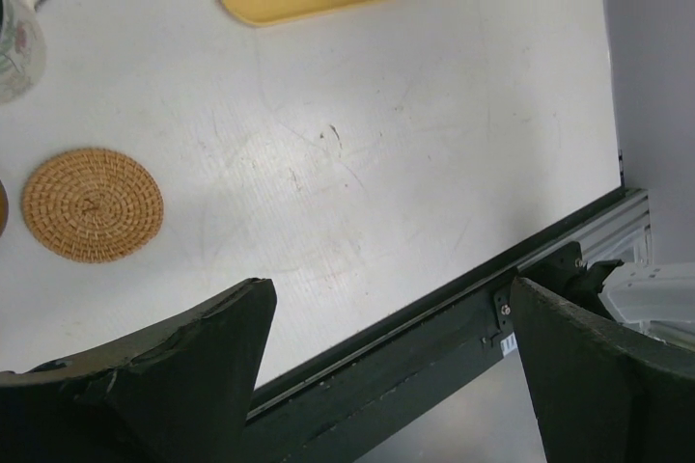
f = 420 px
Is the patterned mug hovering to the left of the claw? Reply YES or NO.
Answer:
YES
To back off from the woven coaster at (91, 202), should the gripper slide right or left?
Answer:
right
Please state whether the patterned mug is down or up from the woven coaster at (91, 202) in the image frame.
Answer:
up
